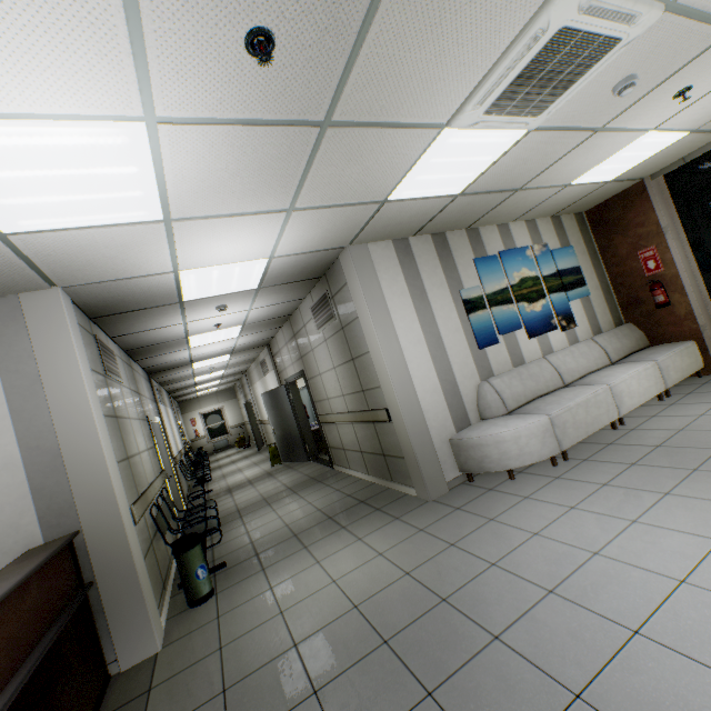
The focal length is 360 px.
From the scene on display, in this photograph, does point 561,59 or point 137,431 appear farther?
point 137,431

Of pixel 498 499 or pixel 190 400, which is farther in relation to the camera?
pixel 190 400

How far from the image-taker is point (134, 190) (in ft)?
7.55

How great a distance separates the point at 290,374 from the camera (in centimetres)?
865

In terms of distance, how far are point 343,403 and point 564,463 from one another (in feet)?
10.8

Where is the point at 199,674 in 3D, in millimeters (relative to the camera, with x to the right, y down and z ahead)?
(-1132, 2316, 2578)

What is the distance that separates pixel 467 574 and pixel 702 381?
5347mm

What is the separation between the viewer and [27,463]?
2930 mm

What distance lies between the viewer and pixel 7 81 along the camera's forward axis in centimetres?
145

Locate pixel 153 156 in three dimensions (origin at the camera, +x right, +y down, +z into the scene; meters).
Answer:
(-1.19, -1.17, 2.09)

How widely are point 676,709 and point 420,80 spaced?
131 inches

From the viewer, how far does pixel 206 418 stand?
20047 mm

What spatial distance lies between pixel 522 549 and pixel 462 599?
68 cm

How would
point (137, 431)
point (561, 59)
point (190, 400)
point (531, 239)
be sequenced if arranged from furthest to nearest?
point (190, 400)
point (531, 239)
point (137, 431)
point (561, 59)

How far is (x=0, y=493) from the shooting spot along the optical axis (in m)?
2.84

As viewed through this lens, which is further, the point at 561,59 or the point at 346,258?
the point at 346,258

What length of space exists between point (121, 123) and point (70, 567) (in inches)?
125

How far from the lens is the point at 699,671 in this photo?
1572mm

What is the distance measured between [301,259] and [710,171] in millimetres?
6061

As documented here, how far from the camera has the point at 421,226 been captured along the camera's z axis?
181 inches

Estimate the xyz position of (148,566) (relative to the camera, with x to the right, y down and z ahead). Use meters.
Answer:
(-2.06, 2.09, 3.53)

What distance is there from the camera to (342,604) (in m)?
2.85

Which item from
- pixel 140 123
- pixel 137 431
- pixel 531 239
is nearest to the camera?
pixel 140 123
